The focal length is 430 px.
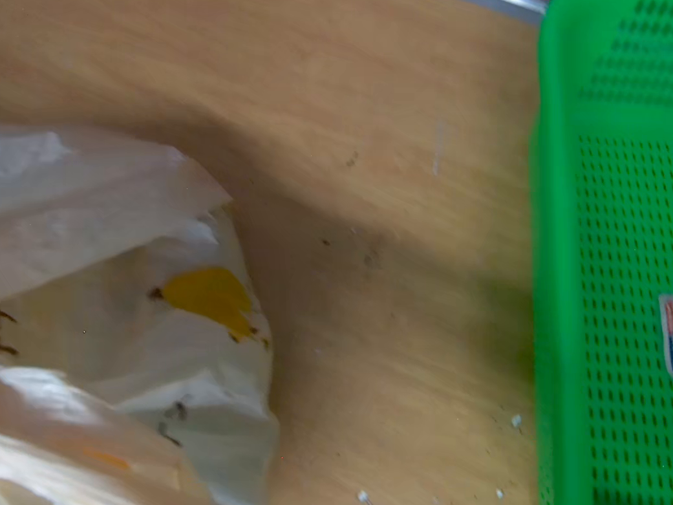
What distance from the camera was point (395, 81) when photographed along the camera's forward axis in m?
0.39

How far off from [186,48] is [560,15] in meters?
0.29

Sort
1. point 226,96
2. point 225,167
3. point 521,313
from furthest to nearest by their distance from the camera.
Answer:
point 226,96 → point 225,167 → point 521,313

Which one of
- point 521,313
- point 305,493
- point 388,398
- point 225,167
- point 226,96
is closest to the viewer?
point 305,493

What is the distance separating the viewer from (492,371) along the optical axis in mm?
301

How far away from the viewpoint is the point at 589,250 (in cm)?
33.5

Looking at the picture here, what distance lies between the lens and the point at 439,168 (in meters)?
0.36

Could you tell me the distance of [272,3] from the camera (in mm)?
417

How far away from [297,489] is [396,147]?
0.25m

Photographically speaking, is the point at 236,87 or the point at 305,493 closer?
the point at 305,493

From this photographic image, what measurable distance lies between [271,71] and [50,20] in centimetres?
20.9

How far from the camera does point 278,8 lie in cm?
41.5

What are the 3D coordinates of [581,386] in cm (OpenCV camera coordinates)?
(10.8, 5.7, 20.0)

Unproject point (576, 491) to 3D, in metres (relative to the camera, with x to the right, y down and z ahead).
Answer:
(0.100, 0.094, 0.182)

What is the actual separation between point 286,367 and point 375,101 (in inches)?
8.66

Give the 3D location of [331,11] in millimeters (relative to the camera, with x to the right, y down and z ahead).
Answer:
(-7, -199, 417)

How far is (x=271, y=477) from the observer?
0.26 m

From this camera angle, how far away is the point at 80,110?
35.9cm

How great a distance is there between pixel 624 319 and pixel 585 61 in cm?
16.9

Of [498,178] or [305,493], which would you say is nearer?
[305,493]

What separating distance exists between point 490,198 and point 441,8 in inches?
7.18

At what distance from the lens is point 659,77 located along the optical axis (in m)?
0.35
